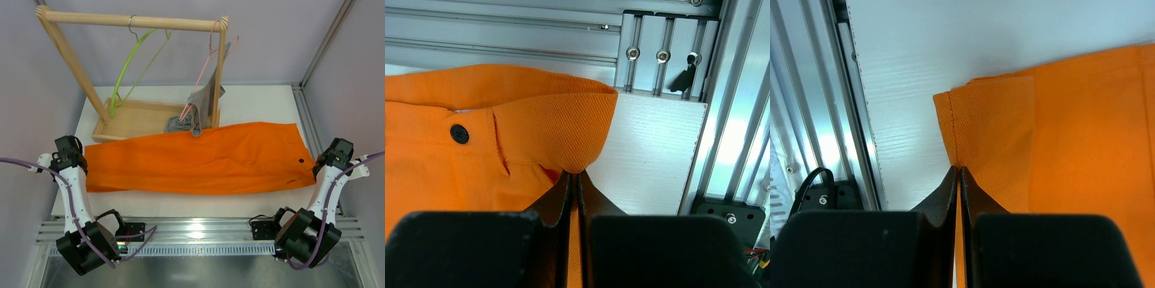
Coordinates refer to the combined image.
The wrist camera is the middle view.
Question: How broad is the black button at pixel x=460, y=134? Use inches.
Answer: Around 0.8 inches, I'd say.

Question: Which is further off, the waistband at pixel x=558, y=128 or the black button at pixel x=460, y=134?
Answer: My answer is the black button.

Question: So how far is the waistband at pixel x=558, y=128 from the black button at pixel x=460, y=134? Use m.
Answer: Roughly 0.137 meters.

